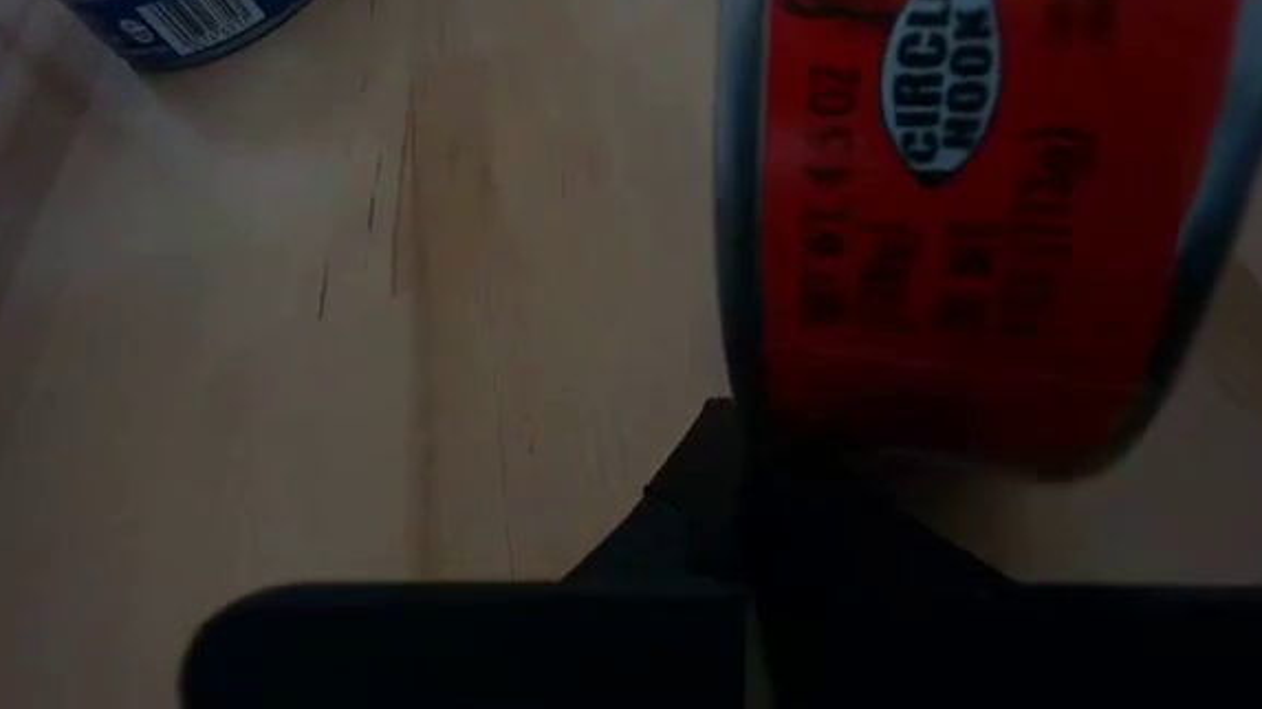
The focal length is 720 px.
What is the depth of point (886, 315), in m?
0.07
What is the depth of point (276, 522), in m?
0.12
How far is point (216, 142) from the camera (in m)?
0.18
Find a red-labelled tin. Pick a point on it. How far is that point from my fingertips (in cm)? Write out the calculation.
Where the fingertips would meet: at (755, 443), depth ≈ 11.0 cm
Red-labelled tin: at (1001, 73), depth ≈ 5.7 cm
Ahead = object depth - fingertip depth = 5.7 - 11.0 = -5.3 cm
Right of the fingertips ≈ 1.5 cm
Down from the fingertips ≈ -3.9 cm
Total distance = sqrt(ahead^2 + right^2 + down^2) = sqrt((-5.3)^2 + 1.5^2 + (-3.9)^2) = 6.7 cm
